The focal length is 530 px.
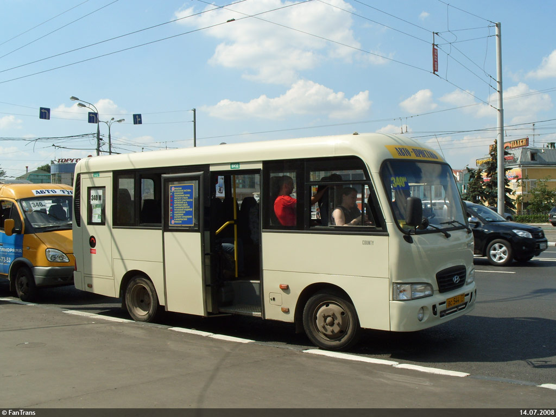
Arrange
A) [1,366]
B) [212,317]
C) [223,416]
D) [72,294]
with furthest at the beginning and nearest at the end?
[72,294]
[212,317]
[1,366]
[223,416]

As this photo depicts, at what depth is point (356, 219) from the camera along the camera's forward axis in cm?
644

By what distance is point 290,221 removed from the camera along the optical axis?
6.95 metres

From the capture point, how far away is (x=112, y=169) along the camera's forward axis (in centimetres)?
911

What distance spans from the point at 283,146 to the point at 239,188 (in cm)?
122

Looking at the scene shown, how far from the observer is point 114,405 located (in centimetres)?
466

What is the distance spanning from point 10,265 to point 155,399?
7884mm

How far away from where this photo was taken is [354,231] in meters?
6.41

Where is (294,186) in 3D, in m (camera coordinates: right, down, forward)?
(0.22, -0.29, 6.92)

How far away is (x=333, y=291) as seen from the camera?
6633mm

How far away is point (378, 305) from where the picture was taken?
20.3 feet

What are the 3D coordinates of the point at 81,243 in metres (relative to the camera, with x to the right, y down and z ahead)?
(-3.61, 0.64, 9.70)

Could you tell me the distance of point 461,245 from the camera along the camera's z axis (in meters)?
6.89

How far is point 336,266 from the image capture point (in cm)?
650

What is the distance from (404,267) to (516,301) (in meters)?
4.91

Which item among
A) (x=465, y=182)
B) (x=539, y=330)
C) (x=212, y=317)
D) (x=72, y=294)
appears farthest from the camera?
(x=465, y=182)

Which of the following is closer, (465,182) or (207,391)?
(207,391)

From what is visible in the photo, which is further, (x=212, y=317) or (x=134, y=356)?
(x=212, y=317)

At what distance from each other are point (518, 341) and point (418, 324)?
6.63 ft

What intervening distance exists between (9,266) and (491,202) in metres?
46.9

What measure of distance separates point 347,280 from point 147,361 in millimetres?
2560

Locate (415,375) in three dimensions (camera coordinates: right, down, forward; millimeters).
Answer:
(1467, 1787, 5648)

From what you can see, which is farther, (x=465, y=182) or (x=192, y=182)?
(x=465, y=182)
